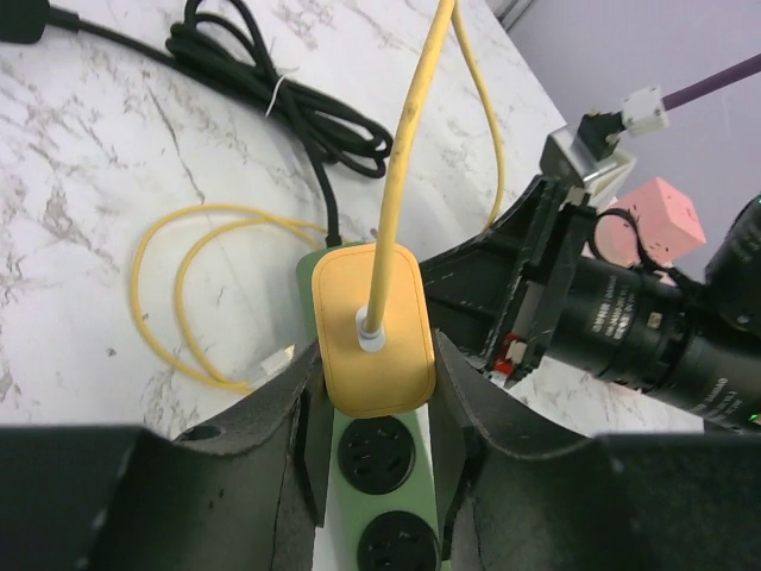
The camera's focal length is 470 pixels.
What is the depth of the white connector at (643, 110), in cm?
24.0
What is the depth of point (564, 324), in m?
0.221
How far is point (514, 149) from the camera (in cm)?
50.6
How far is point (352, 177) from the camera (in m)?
0.352
